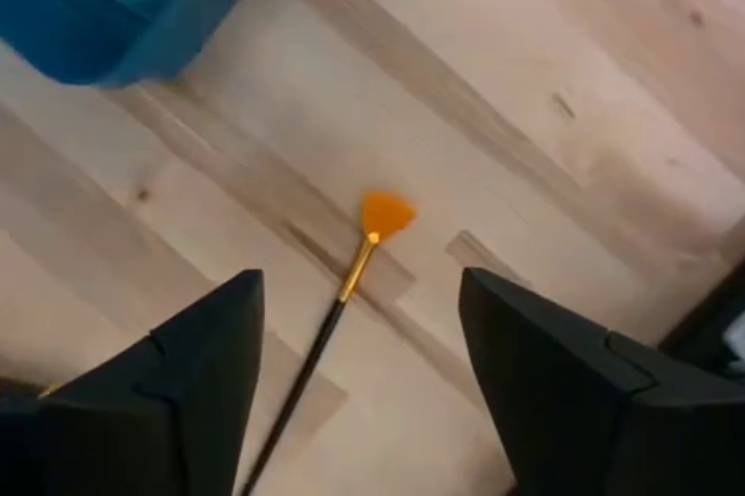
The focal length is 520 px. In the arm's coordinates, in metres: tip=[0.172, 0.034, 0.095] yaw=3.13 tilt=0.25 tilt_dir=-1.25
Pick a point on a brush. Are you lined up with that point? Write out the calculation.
Brush: pixel (385, 216)
Going straight down, the gripper lands at: (372, 219)
Offset right in the image ~ 0.006 m
Offset up in the image ~ 0.002 m
Image right, in the arm's axes = (cos(yaw), sin(yaw)) = (cos(3.13), sin(3.13)) = (-1.000, 0.012)
Image up, in the arm's axes = (-sin(yaw), cos(yaw)) = (-0.012, -1.000)
Move = offset right * image right + offset up * image up = 0.006 * (-1.000, 0.012) + 0.002 * (-0.012, -1.000) = (-0.006, -0.002) m
Goal = tip + move = (0.172, 0.034) + (-0.006, -0.002) = (0.166, 0.032) m
Distance to move = sqrt((-0.006)**2 + (-0.002)**2) = 0.006 m
Lined up (within 0.02 m)? 0.006 < 0.02, so yes
